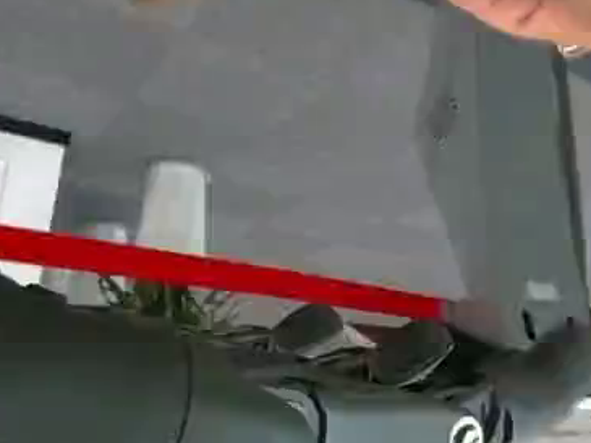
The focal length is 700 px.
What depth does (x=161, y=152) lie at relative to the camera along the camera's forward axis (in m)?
2.798

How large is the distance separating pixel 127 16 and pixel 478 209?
1223 mm

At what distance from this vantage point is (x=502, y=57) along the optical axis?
1263 mm

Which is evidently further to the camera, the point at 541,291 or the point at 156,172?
the point at 156,172

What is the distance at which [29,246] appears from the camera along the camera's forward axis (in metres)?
0.960

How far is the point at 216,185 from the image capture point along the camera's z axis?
3106 millimetres

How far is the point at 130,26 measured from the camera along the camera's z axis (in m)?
1.999

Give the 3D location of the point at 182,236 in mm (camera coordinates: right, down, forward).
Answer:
(-428, 57, 2828)

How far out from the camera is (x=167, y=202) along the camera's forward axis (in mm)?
2854

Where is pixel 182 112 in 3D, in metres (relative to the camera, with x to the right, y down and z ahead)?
(-0.378, -0.377, 2.470)

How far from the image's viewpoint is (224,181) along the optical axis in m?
3.047

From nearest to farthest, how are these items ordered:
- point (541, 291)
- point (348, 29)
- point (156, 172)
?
point (541, 291)
point (348, 29)
point (156, 172)

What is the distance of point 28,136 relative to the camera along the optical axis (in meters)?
2.686

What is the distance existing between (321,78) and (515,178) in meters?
1.096

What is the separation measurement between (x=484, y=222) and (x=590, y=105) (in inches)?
51.60

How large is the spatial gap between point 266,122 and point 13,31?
0.828 metres

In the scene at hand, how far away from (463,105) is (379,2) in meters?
0.673

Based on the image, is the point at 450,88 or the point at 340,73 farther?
the point at 340,73

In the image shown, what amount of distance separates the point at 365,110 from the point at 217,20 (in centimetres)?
64.9

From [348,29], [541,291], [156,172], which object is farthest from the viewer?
[156,172]

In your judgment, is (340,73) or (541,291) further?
(340,73)

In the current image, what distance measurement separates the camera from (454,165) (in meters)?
1.248

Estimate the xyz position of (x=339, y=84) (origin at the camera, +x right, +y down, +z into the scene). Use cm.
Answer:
(14.4, -43.5, 221.3)
